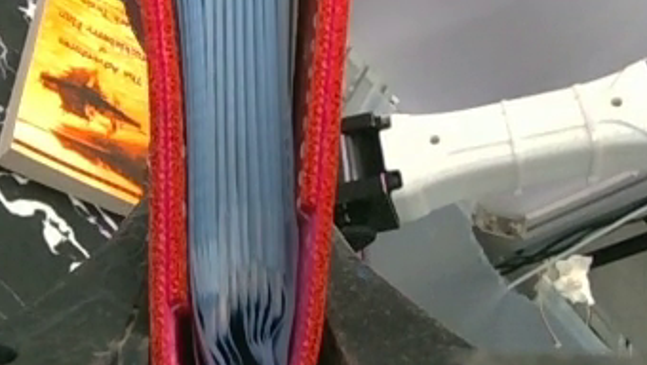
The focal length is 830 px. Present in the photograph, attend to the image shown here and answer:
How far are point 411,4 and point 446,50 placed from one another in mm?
62

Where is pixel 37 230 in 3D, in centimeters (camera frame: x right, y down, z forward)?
(-19.1, 3.2, 54.0)

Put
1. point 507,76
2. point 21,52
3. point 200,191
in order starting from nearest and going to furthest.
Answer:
point 200,191
point 21,52
point 507,76

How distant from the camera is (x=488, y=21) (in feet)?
2.70

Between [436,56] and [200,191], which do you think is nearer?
[200,191]

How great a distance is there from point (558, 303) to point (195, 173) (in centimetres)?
93.2

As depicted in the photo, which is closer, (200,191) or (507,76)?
(200,191)

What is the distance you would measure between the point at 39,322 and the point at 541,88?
2.689ft

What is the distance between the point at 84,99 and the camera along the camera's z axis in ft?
1.92

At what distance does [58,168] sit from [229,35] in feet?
1.58

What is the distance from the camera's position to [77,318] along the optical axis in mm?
86

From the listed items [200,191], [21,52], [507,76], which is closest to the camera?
[200,191]

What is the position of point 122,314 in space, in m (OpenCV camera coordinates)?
(-0.023, 0.015, 0.096)

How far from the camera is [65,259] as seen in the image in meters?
0.10

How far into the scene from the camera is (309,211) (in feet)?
0.31

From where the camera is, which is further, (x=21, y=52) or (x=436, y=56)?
(x=436, y=56)

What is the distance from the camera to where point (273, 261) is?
96 millimetres

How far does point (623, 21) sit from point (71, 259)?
768mm

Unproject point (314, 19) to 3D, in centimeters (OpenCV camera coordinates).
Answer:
(-0.1, -1.8, 9.2)

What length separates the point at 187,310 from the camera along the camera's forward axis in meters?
0.10

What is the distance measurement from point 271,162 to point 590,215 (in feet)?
2.72

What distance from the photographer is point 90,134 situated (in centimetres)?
57.6

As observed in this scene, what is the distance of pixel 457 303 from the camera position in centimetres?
8.9
